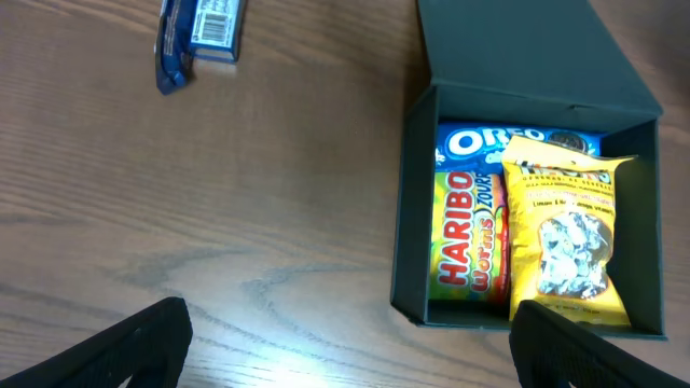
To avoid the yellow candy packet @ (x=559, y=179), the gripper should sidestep left.
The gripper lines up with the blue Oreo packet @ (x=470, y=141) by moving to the right.
